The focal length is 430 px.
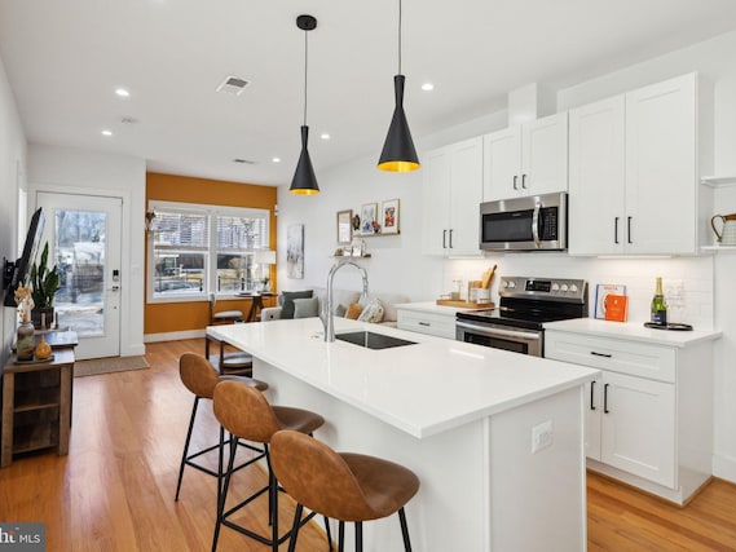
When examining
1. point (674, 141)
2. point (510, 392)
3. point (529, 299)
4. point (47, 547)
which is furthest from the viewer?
point (529, 299)

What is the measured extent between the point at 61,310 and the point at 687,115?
22.8 feet

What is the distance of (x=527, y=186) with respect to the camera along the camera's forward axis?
138 inches

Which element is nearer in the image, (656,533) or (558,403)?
(558,403)

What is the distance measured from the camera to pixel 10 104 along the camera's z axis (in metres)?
3.73

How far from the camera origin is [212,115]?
4370 millimetres

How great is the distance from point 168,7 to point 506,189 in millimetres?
2728

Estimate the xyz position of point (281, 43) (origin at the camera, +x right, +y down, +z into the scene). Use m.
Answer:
(-0.58, -1.57, 2.93)

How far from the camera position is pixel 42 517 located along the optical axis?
235 cm

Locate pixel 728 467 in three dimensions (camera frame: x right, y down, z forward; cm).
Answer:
(229, 121, 274)

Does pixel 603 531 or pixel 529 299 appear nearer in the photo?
pixel 603 531

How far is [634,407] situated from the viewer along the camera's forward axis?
103 inches

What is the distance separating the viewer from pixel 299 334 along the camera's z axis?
264 cm

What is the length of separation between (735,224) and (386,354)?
92.2 inches

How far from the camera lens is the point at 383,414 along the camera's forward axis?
1.33m

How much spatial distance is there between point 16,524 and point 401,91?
9.58 ft

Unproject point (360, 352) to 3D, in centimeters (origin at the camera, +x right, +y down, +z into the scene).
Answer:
(-4, 38, 215)

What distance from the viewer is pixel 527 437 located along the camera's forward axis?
1.53 meters

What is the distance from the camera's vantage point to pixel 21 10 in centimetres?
262

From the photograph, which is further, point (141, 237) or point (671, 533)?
point (141, 237)

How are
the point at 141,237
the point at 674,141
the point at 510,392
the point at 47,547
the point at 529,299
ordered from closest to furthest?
the point at 510,392
the point at 47,547
the point at 674,141
the point at 529,299
the point at 141,237

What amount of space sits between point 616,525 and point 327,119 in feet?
13.2

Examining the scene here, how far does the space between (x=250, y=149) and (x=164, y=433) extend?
11.9 ft
